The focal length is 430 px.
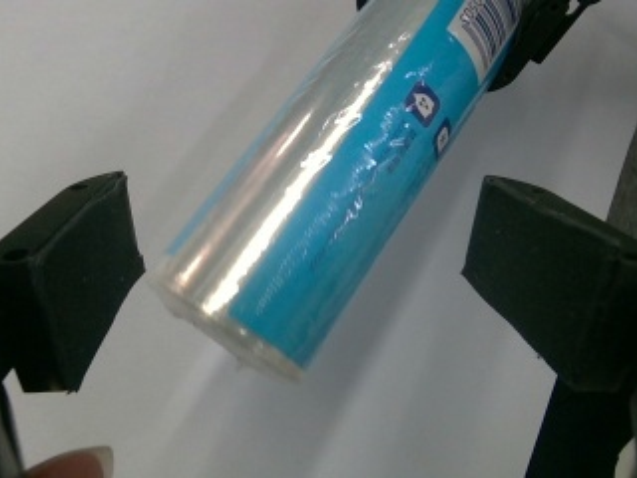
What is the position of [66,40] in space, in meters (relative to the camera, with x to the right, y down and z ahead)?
(-0.169, -0.133, 0.274)

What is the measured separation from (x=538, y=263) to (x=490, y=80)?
0.368ft

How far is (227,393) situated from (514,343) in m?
0.16

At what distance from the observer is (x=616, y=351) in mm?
78

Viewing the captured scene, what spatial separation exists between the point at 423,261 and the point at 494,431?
3.67 inches

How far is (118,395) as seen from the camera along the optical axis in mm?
199

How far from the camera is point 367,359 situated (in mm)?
227

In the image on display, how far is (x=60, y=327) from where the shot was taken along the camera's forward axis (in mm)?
69

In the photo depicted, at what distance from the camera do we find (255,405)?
0.21 m

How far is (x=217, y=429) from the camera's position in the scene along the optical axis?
0.663 feet

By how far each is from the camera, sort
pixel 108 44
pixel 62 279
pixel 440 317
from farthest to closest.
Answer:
pixel 108 44
pixel 440 317
pixel 62 279

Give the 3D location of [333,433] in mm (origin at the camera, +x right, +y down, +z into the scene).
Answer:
(7, 94, 211)

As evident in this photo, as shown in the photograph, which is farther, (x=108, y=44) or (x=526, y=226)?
(x=108, y=44)

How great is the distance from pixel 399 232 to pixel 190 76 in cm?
16.8

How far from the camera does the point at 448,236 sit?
264 millimetres

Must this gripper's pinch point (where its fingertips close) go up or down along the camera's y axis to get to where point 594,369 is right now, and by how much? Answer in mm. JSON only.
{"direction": "down", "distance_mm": 27}

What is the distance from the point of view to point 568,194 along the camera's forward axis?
0.956ft

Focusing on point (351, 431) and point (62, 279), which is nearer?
point (62, 279)

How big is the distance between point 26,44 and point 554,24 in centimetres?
30.1

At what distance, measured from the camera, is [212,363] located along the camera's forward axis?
213 mm

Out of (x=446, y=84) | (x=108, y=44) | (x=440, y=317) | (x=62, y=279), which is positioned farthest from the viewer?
(x=108, y=44)

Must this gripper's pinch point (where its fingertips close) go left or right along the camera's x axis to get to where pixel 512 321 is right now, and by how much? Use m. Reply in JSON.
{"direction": "right", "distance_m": 0.046}

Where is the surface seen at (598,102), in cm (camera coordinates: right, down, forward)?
(19.9, -9.8, 32.7)

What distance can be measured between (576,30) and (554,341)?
0.36 meters

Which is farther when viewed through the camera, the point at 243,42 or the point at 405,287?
the point at 243,42

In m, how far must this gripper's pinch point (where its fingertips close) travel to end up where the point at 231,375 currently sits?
0.13

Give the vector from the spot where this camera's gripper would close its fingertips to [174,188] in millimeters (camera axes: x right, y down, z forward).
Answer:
(-79, -25, 137)
